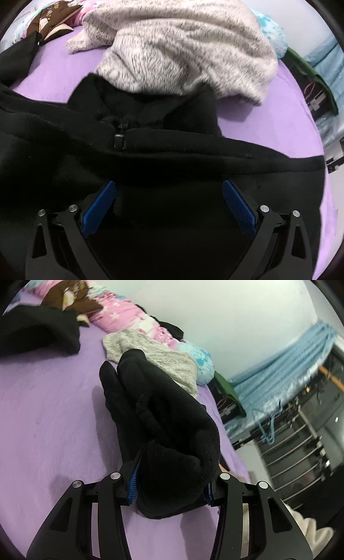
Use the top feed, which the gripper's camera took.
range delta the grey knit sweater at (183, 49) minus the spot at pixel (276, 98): -13 cm
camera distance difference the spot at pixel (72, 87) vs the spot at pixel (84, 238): 12 cm
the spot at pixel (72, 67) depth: 19 cm
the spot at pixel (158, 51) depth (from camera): 12 cm
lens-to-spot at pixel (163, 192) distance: 12 cm
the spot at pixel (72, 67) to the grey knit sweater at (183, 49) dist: 24 cm
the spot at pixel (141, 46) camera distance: 12 cm
